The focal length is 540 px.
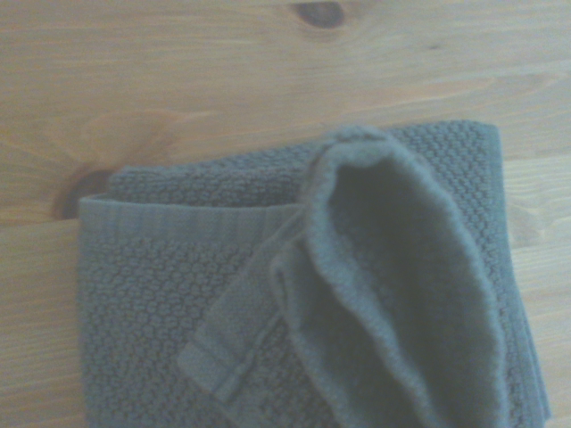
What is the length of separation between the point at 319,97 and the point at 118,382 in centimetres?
16.0

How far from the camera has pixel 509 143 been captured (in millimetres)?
289

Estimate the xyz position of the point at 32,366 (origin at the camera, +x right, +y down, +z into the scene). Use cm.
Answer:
(-11.0, 6.4, 23.8)

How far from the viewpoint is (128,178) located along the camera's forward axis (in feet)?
0.761

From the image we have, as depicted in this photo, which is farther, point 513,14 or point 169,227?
point 513,14

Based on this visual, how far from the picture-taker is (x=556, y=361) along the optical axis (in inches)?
11.36

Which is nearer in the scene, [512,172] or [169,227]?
[169,227]

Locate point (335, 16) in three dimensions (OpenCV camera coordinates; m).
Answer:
(0.026, -0.102, 0.272)

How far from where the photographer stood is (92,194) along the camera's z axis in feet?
0.813

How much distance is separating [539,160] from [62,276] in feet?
0.812

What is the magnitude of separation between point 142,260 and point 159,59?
0.102 metres

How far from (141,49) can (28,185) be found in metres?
0.081

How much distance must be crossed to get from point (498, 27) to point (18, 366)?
28.9 cm

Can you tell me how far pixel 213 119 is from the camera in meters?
0.259

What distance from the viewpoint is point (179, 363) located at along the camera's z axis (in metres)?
0.203

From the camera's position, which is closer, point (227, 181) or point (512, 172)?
point (227, 181)

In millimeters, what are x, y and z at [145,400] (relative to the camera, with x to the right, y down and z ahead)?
(-52, 69, 207)

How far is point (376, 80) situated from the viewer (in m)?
0.275

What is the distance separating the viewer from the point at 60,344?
0.792 ft

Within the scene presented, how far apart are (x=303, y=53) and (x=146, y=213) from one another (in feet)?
0.381

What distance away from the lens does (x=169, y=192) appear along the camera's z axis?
0.228m
